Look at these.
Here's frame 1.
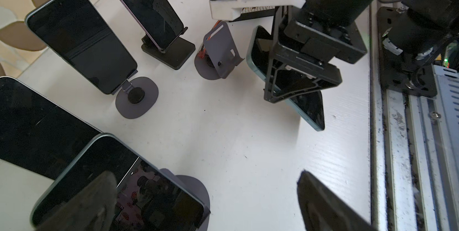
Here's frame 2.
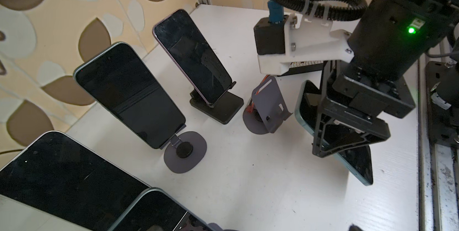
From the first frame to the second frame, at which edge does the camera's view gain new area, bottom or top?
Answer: top
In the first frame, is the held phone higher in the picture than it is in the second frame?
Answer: yes
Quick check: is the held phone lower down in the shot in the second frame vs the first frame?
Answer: yes
